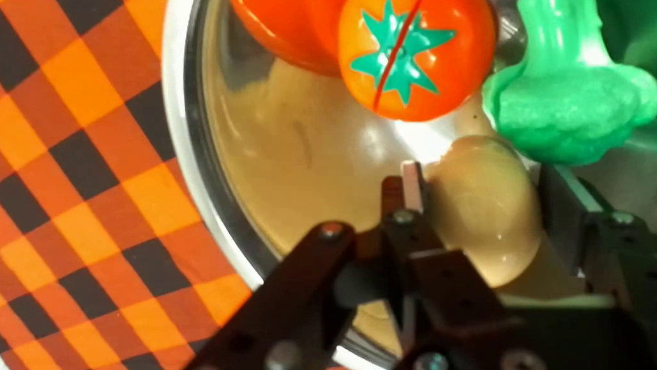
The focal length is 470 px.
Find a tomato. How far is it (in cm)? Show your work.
Position in the image: (417, 40)
Endpoints: (338, 40), (495, 40)
Size in the image = 495 - 338 = 157 px
Physical size ~ 5.6 cm
Distance from the camera = focal length * physical size / size in the image = 470 * 5.6 / 157 = 16.8 cm
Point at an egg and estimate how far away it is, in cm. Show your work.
Position in the image: (486, 211)
Endpoints: (440, 160), (536, 252)
Size in the image = sqrt((536 - 440)**2 + (252 - 160)**2) = 133 px
Physical size ~ 4.2 cm
Distance from the camera = focal length * physical size / size in the image = 470 * 4.2 / 133 = 14.8 cm
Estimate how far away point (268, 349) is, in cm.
8.2
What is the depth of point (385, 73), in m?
0.161
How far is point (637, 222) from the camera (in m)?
0.125
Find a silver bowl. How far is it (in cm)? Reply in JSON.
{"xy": [173, 57], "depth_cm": 14.6}
